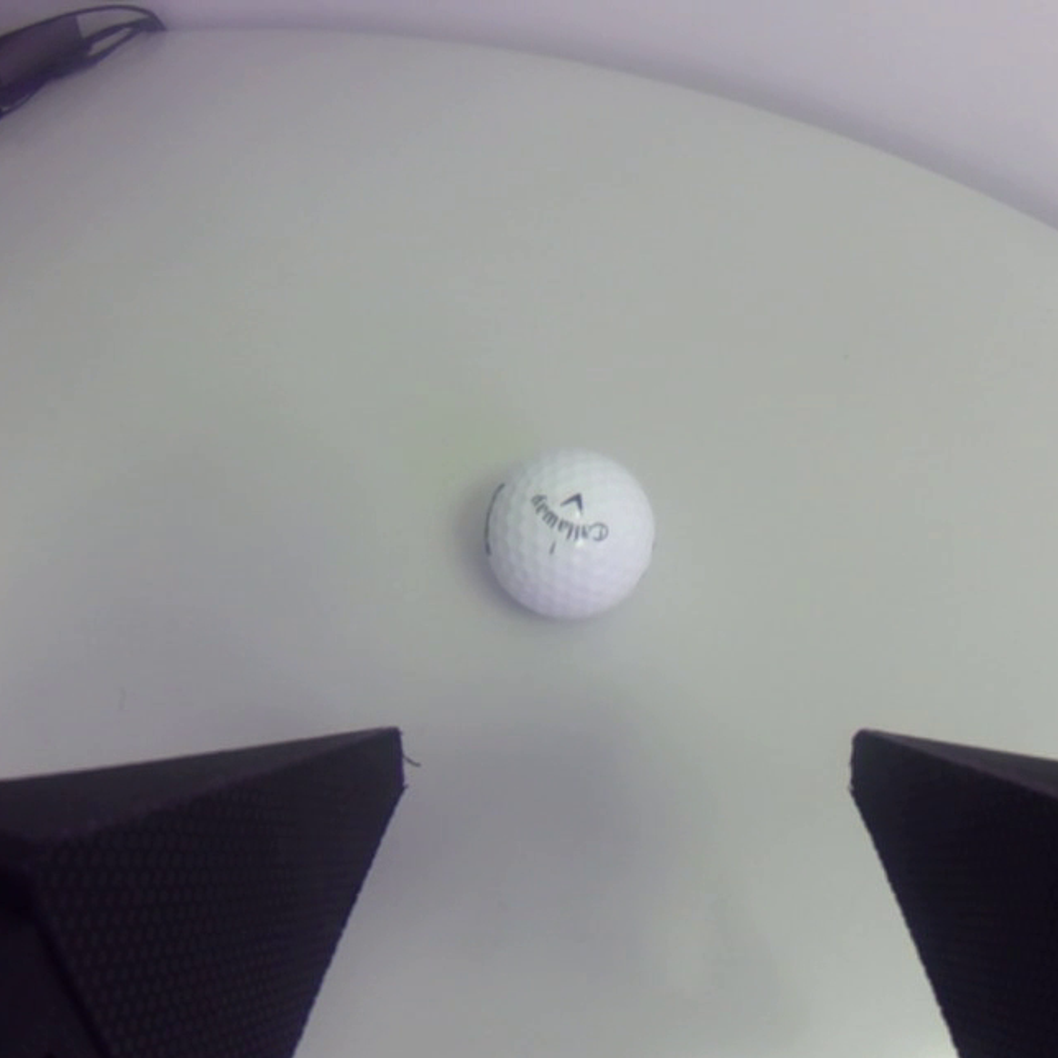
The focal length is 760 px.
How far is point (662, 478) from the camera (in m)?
0.229
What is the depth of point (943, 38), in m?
0.290
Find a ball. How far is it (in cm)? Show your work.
Pixel: (569, 533)
Edges: (485, 535), (656, 535)
Apparent span = 656 - 485 = 171 px
Real span ≈ 4.1 cm
Distance = focal length * real span / apparent span = 760 * 4.1 / 171 = 18.2 cm
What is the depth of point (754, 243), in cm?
29.5
